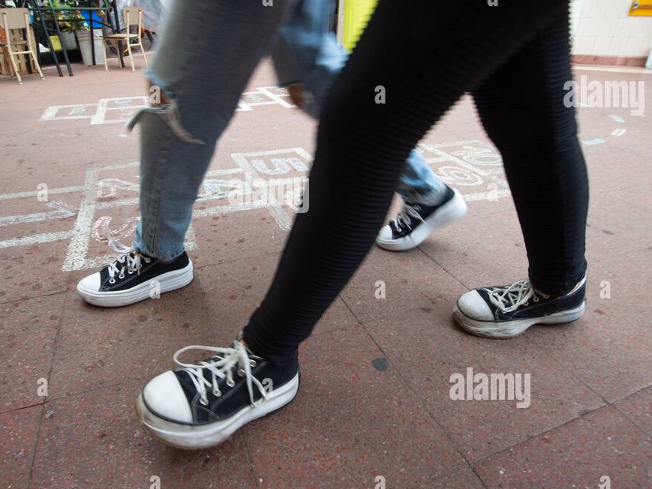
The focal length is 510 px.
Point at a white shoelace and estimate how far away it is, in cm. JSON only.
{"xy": [220, 369], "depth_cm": 75.5}
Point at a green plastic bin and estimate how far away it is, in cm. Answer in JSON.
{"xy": [357, 12], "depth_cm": 462.7}
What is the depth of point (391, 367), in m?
0.871
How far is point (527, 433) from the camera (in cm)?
75.0
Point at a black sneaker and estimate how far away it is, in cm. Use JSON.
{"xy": [214, 395], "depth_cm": 73.6}
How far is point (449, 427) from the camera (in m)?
0.762
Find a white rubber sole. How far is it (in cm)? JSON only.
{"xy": [218, 427], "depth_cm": 72.5}
